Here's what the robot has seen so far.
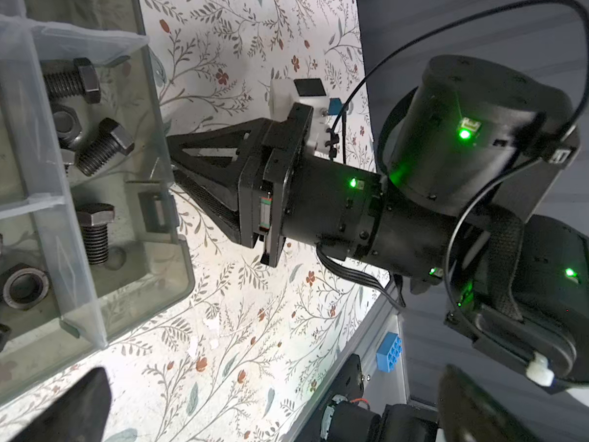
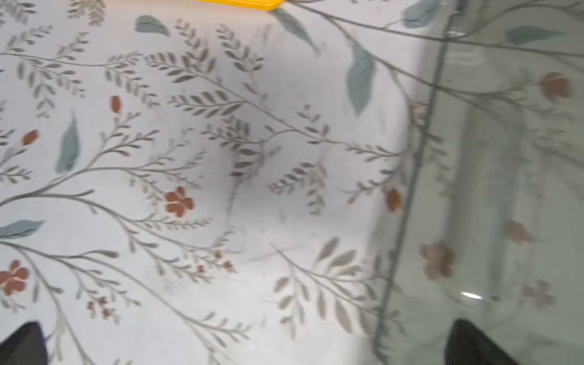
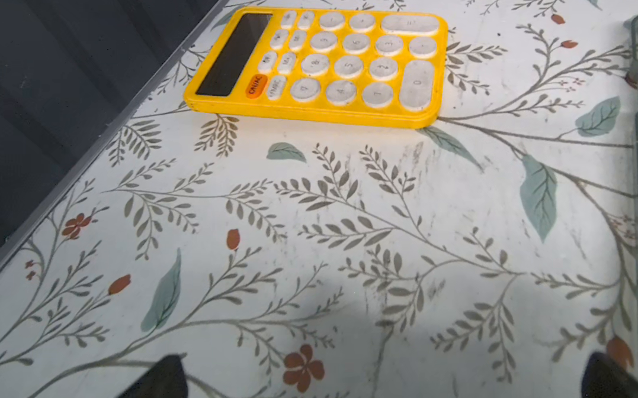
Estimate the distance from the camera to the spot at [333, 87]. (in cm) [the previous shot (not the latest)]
I'd say 21.8 centimetres.

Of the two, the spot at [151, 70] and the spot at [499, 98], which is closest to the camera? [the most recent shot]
The closer one is the spot at [499, 98].

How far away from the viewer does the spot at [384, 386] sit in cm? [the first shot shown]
Roughly 64.4 centimetres.

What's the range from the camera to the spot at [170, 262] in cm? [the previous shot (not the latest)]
20.3 centimetres.

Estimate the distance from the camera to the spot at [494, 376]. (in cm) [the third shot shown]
It's about 13.2 centimetres away.

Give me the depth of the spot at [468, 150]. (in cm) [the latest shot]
The spot at [468, 150] sits about 18.1 centimetres away.

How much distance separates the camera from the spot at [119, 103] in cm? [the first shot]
The camera is 21.2 centimetres from the spot at [119, 103].

